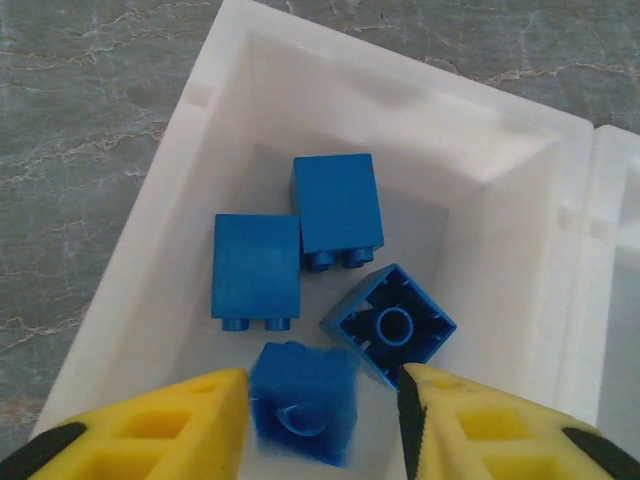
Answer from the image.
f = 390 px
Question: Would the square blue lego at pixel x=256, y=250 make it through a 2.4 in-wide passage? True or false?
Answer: true

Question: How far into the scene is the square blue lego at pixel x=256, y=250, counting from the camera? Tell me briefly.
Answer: Maybe 6 in.

